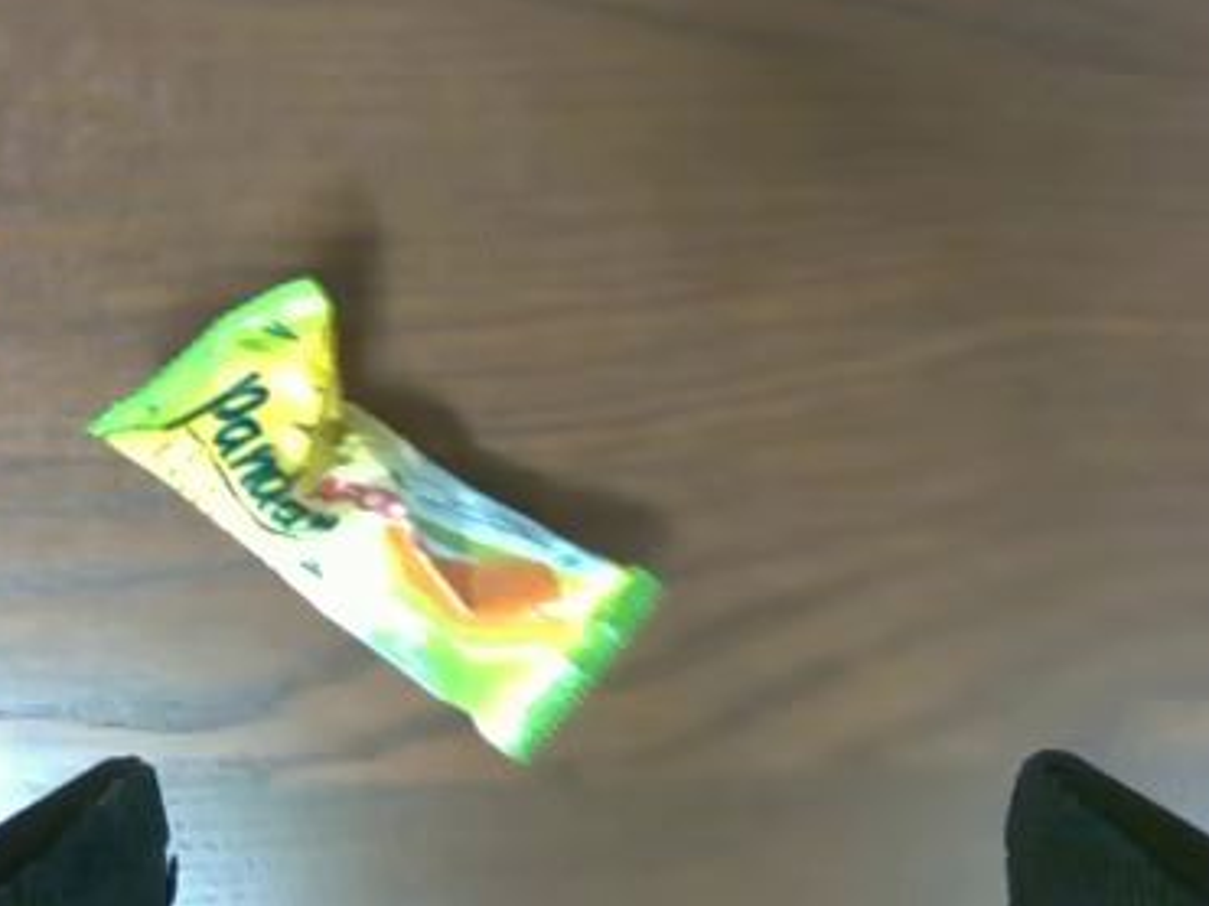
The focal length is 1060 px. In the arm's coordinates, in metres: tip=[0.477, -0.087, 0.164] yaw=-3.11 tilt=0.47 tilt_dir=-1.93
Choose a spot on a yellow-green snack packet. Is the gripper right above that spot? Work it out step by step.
Yellow-green snack packet: pixel (500, 614)
Spot straight below the gripper: (453, 605)
Error right in the picture ≈ 0.011 m
Error up in the picture ≈ -0.002 m
Picture right, in the arm's axes = (cos(yaw), sin(yaw)) = (cos(-3.11), sin(-3.11)) = (-1.000, -0.032)
Picture up, in the arm's axes = (-sin(yaw), cos(yaw)) = (0.032, -1.000)
Move = error right × picture right + error up × picture up = 0.011 × (-1.000, -0.032) + (-0.002) × (0.032, -1.000) = (-0.011, 0.002) m
Goal = tip + move = (0.477, -0.087) + (-0.011, 0.002) = (0.466, -0.085) m
Distance to move = √((-0.011)² + 0.002²) = 0.011 m
Lined up (within 0.02 m)? 0.011 < 0.02, so yes
